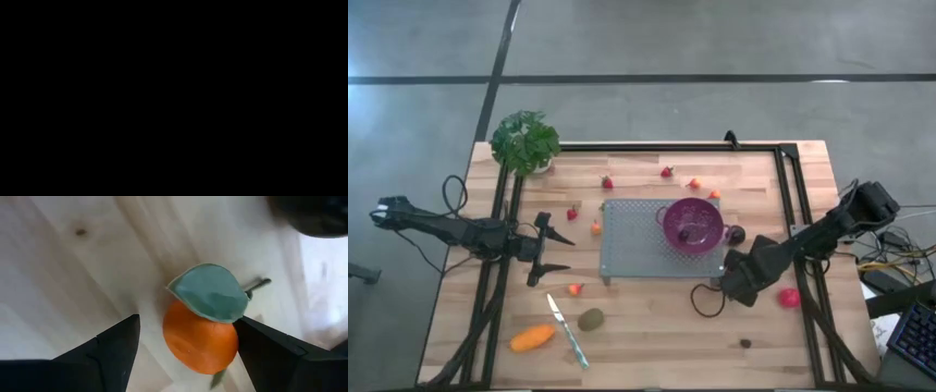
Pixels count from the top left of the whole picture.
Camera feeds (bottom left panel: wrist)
How far apart are the jaw tips and the green leaf at (209,297)? Answer in inches.
1.2

Say how far the tool tip is from the small orange fruit at (198,338). Answer in inches.
0.9

